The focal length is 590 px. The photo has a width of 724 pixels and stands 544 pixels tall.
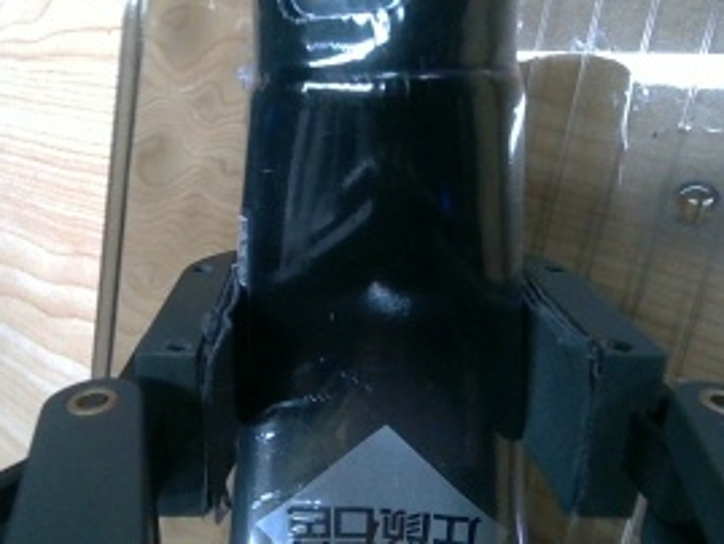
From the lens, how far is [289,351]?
0.253 feet

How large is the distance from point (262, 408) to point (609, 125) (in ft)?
0.302

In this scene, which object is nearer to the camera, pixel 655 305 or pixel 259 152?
pixel 259 152

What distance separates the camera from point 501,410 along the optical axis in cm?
7.9

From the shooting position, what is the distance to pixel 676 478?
0.066 metres

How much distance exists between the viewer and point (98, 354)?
0.224 m

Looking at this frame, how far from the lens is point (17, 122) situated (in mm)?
238

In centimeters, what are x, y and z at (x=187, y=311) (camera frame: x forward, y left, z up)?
(7.7, 2.4, -0.5)

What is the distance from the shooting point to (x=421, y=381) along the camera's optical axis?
2.94 inches

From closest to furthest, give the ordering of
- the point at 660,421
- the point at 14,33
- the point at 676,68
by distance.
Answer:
the point at 660,421 → the point at 676,68 → the point at 14,33

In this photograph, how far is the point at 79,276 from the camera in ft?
0.739

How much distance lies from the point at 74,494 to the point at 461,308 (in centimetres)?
4.8

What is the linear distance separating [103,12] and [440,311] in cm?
19.0

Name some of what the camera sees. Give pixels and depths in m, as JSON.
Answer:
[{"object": "glossy black bottle", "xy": [378, 184], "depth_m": 0.074}, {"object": "tray", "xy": [698, 103], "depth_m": 0.115}]

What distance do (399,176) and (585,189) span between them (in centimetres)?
6.8

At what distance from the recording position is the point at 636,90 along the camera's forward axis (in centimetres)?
12.0

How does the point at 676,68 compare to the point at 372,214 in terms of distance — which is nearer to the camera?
the point at 372,214

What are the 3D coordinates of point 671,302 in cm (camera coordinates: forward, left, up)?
(12.1, -6.2, -0.6)
